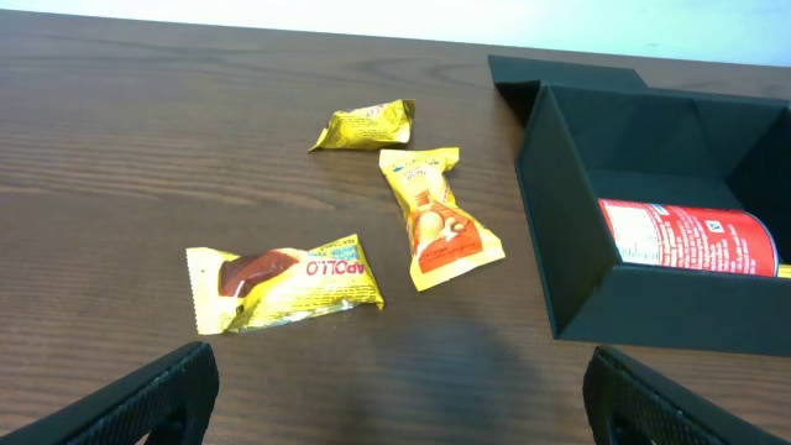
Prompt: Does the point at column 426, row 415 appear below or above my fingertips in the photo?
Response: Below.

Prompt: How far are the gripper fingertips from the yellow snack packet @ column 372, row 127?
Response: 0.289 m.

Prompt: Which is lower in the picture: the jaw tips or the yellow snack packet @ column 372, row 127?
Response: The jaw tips.

